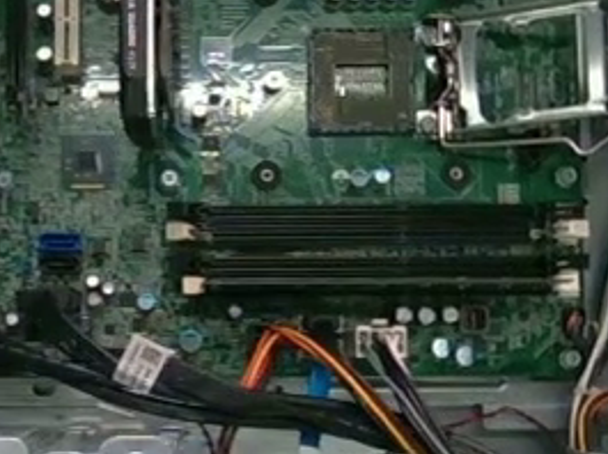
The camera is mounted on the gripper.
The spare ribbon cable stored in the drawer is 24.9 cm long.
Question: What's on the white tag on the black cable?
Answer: Dark printed markings

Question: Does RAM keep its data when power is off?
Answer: No, it's normally volatile.

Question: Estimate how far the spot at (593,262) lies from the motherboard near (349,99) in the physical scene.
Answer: Roughly 11.8cm

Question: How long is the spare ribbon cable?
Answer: 24.9 cm

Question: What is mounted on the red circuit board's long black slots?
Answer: Nothing is clear, and the board is green.

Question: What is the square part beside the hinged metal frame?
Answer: Socket

